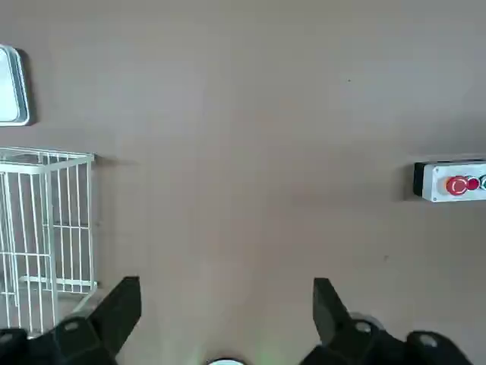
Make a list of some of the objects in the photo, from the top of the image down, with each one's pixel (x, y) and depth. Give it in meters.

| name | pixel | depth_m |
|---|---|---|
| silver metal tray | [14, 100] | 0.569 |
| emergency stop button box | [459, 180] | 0.551 |
| white wire basket | [47, 271] | 0.659 |

